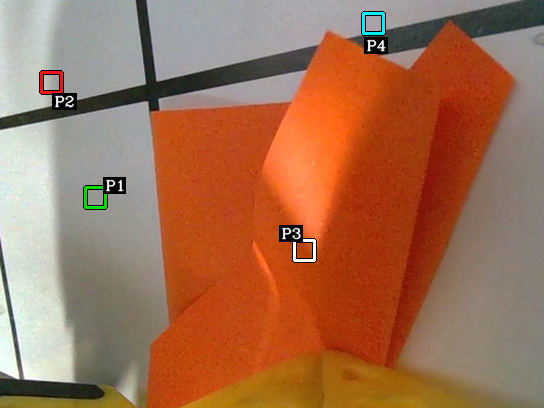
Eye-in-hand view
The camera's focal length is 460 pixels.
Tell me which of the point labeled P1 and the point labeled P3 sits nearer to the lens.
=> the point labeled P3
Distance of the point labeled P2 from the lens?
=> 14.2 centimetres
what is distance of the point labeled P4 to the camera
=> 7.7 centimetres
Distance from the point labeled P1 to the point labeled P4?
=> 9.5 centimetres
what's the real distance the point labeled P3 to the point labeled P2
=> 10.1 centimetres
